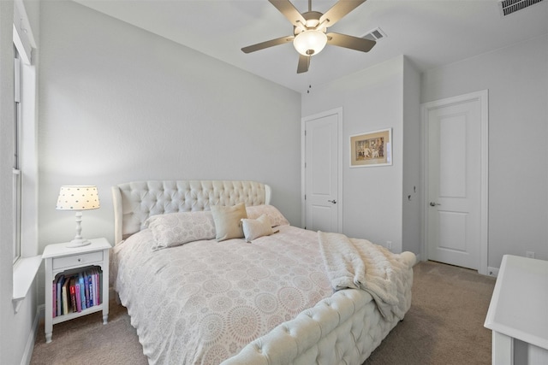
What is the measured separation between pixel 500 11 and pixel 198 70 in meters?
3.34

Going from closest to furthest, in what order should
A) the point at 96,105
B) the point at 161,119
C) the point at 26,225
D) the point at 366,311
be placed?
the point at 366,311 → the point at 26,225 → the point at 96,105 → the point at 161,119

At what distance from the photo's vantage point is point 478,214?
309cm

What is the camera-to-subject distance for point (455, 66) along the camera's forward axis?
3.23m

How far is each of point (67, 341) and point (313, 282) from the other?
1971 millimetres

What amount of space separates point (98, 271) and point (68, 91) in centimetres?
170

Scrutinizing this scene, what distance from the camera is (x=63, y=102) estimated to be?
2123 millimetres

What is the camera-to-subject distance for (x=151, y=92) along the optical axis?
2633mm

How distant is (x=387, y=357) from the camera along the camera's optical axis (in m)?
1.59

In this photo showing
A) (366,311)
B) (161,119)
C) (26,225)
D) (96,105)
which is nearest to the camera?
(366,311)

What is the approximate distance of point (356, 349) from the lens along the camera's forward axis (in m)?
1.33

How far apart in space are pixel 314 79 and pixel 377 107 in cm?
113

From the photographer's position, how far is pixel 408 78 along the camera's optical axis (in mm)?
3184

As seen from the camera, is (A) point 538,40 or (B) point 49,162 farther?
(A) point 538,40

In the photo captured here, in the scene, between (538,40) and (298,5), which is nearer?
(298,5)

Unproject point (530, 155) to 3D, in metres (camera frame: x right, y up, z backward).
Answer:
(3.06, 0.33, -2.71)

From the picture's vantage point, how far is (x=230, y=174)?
3.35 meters

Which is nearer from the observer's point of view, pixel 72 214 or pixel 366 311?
pixel 366 311

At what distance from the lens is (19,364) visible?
1.36m

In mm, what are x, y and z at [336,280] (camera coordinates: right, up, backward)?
(378, -600, -1386)

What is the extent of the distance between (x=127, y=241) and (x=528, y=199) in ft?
14.9

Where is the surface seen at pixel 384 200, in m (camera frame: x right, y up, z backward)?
(1.60, -0.26, -3.30)

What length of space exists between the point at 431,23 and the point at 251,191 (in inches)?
114
